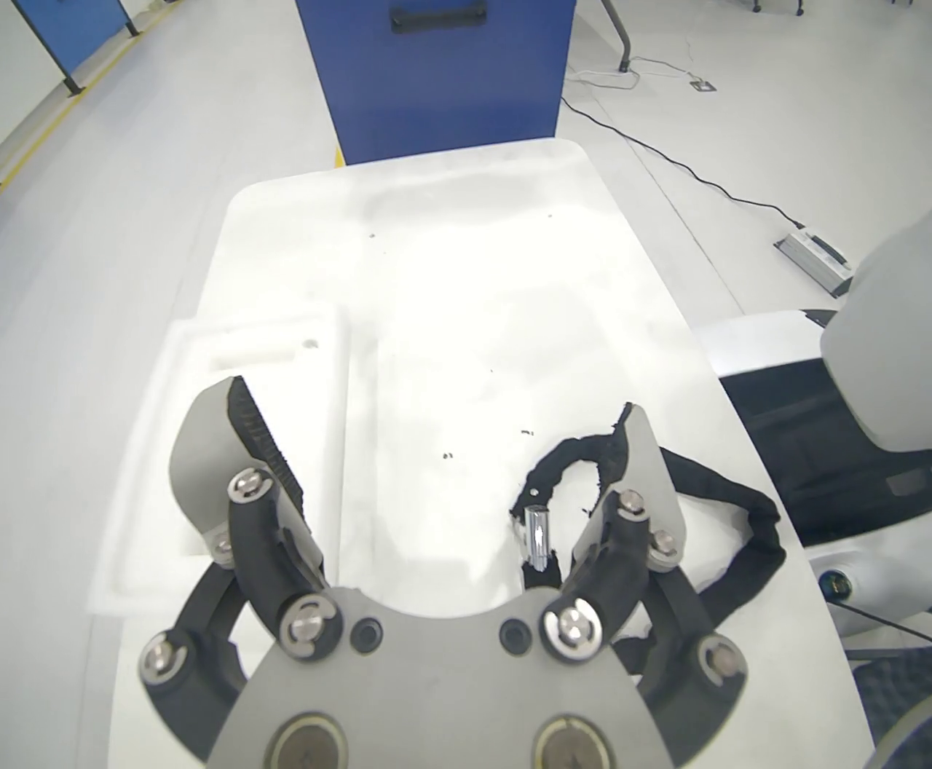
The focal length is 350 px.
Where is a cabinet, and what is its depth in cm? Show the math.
Location: (437, 81)
Endpoints: (320, 82), (563, 82)
Apparent size = 563 - 320 = 243 px
True size ~ 40.2 cm
Depth = focal length * true size / apparent size = 350 * 40.2 / 243 = 57.9 cm
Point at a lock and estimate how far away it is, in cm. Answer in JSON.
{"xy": [760, 542], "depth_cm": 26.2}
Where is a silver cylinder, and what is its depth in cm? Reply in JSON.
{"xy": [536, 537], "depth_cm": 26.3}
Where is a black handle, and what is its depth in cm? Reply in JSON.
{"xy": [437, 17], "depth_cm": 46.7}
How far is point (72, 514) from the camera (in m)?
0.98
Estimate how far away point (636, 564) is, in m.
0.07
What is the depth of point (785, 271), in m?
1.21
